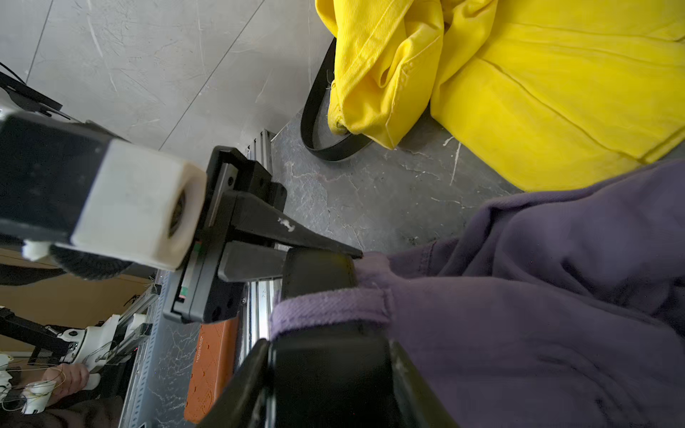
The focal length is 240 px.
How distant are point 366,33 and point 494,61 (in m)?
0.157

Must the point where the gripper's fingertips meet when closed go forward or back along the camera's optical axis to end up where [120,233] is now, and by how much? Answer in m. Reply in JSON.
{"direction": "back", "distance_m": 0.025}

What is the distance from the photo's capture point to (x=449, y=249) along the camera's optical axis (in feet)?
0.768

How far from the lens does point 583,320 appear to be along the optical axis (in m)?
0.129

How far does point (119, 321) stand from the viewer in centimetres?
81.2

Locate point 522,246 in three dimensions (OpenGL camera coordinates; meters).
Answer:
(0.135, -0.021, -0.168)

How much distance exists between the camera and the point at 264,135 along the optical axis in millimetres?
655

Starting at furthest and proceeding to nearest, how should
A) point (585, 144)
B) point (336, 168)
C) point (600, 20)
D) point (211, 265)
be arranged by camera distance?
1. point (336, 168)
2. point (600, 20)
3. point (585, 144)
4. point (211, 265)

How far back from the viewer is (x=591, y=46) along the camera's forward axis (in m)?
0.226

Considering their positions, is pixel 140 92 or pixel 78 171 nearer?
pixel 78 171

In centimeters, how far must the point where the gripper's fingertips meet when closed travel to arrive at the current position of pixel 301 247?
5.5

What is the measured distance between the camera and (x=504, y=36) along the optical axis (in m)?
0.286

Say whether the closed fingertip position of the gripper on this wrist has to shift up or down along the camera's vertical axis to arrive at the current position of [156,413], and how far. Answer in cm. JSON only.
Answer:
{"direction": "down", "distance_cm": 33.1}

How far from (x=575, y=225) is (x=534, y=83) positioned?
0.169 meters

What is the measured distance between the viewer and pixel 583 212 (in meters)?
0.153

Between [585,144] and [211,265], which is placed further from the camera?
[585,144]

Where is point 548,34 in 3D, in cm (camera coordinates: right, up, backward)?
(23.3, 17.9, -25.5)

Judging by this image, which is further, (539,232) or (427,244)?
(427,244)

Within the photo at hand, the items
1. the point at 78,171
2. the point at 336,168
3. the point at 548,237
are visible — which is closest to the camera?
the point at 78,171

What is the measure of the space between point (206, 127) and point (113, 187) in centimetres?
68.5

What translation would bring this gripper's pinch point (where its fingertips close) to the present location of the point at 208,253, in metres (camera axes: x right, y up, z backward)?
(-0.070, 0.030, -0.043)

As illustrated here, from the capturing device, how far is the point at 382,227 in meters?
0.308

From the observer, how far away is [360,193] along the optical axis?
1.159ft

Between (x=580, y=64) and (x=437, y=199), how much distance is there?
169 millimetres

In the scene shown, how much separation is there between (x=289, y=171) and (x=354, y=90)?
262 millimetres

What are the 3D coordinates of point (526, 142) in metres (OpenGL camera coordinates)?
(0.189, 0.065, -0.231)

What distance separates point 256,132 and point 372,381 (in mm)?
716
